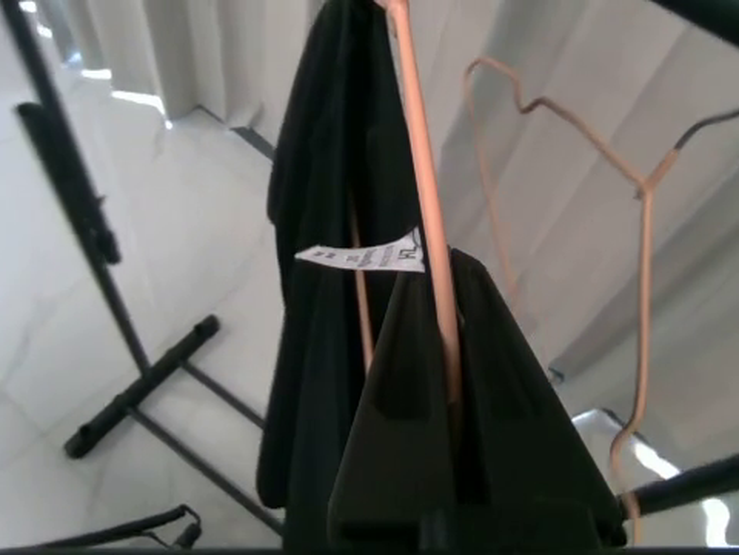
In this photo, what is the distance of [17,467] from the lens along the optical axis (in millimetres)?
1002

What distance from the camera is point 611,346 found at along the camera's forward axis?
1.069m

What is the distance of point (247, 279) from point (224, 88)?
23.64 inches

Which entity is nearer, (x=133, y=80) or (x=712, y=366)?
(x=712, y=366)

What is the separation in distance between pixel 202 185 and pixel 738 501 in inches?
63.76

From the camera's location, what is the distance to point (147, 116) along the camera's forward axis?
1577mm

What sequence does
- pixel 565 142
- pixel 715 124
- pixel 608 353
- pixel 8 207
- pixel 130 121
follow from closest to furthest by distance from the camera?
pixel 715 124 < pixel 565 142 < pixel 608 353 < pixel 8 207 < pixel 130 121

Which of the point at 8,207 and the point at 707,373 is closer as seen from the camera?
the point at 707,373

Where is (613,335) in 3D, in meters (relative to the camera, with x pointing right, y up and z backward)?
(0.529, -0.125, -1.051)

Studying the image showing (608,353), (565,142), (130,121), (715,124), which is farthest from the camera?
(130,121)

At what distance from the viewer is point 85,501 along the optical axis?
3.241 ft

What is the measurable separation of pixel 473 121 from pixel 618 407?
0.768 m

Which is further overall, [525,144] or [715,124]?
[525,144]

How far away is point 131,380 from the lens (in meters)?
1.134

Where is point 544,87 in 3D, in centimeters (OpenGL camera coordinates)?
(31.7, 34.5, -88.6)

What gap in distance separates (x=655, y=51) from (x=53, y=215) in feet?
4.616

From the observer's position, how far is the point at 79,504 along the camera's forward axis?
0.983m

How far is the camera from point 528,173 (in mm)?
1026

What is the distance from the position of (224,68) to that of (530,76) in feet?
3.051

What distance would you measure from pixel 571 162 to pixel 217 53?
3.365ft

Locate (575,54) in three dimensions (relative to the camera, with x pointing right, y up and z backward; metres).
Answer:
(0.346, 0.375, -0.818)

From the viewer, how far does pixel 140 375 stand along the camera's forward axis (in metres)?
1.092

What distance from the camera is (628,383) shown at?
1.070 metres
